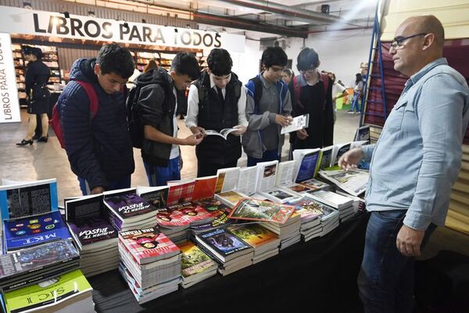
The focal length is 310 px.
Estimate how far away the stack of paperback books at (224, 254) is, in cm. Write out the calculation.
Endpoints: (194, 235), (252, 262)
Real size ≈ 27.1 cm
Size in pixels = sqrt((252 - 194)^2 + (262 - 235)^2) = 64 px
Distance from the camera = focal length * real size / size in pixels = 310 * 27.1 / 64 = 131.3 cm
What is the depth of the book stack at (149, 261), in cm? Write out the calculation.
Endpoints: (145, 228), (145, 303)
Real size ≈ 26.6 cm
Size in pixels = 303 - 228 = 75 px
Distance from the camera = focal length * real size / size in pixels = 310 * 26.6 / 75 = 109.9 cm
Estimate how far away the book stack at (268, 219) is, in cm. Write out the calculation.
Endpoints: (238, 201), (299, 239)
Real size ≈ 34.6 cm
Size in pixels = sqrt((299 - 238)^2 + (239 - 201)^2) = 72 px
Distance from the camera = focal length * real size / size in pixels = 310 * 34.6 / 72 = 149.0 cm
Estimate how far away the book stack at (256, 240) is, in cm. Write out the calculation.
Endpoints: (233, 224), (261, 261)
Real size ≈ 20.9 cm
Size in pixels = sqrt((261 - 233)^2 + (261 - 224)^2) = 46 px
Distance from the camera = focal length * real size / size in pixels = 310 * 20.9 / 46 = 140.8 cm
